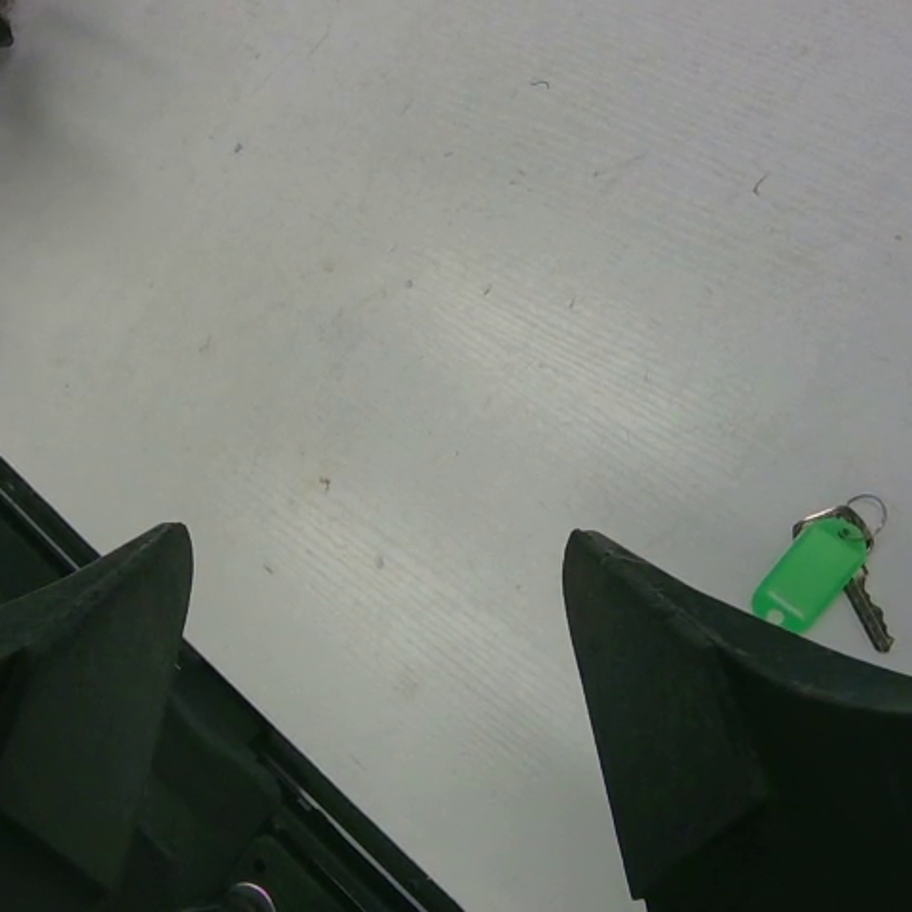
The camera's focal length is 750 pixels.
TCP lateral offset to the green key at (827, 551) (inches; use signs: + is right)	6.4
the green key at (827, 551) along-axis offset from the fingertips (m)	0.065
